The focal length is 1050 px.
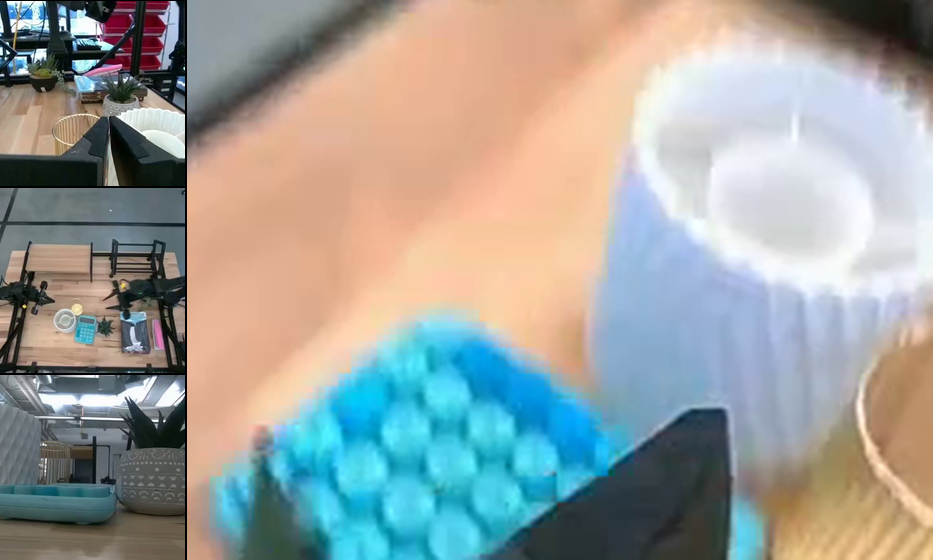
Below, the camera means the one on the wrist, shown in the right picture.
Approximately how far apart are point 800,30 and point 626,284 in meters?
0.29

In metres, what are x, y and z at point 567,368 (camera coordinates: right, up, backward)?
(0.005, -0.035, -0.423)

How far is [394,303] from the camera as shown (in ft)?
1.42

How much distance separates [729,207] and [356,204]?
0.578 ft

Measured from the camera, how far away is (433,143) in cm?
49.7

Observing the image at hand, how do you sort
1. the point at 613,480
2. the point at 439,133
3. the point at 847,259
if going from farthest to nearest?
the point at 439,133 > the point at 847,259 > the point at 613,480

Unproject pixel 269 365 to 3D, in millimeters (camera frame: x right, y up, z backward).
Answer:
(-100, -30, -407)

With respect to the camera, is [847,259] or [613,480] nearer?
[613,480]

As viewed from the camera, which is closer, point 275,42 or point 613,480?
point 613,480

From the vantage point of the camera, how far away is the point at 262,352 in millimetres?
411

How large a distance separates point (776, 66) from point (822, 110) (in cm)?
2.4

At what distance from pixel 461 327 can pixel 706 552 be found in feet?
0.98

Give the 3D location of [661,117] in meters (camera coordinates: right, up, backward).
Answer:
(0.035, 0.055, -0.355)

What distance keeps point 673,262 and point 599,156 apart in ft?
0.58

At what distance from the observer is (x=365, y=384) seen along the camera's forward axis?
37.4 cm

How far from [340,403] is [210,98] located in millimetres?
198

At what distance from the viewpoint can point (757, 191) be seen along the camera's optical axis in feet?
1.20

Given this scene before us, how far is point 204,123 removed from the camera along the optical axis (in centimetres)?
49.1

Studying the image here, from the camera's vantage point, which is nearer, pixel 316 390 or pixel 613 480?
pixel 613 480

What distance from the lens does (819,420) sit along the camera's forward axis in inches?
14.16

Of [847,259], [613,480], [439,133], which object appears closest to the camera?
[613,480]

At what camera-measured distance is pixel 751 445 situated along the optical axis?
37.2 centimetres

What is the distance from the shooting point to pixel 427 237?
45.8 cm
